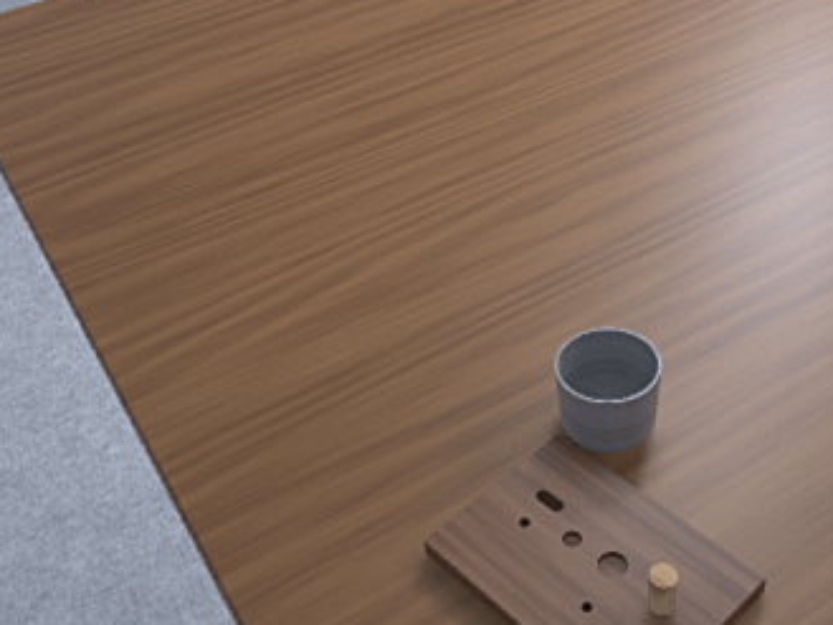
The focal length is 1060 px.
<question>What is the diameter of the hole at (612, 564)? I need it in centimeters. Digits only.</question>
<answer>1.3</answer>
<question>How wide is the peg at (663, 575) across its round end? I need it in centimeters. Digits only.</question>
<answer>1.1</answer>
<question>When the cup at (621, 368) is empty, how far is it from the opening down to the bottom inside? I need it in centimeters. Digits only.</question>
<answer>2.9</answer>
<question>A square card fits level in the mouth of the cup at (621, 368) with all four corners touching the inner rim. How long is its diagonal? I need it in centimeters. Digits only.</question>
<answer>4.6</answer>
